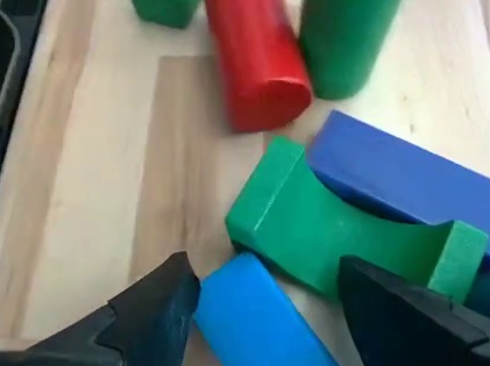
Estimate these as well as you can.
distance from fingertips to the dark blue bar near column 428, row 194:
4.7 cm.
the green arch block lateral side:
Right.
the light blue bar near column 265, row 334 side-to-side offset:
Left: 0.3 cm.
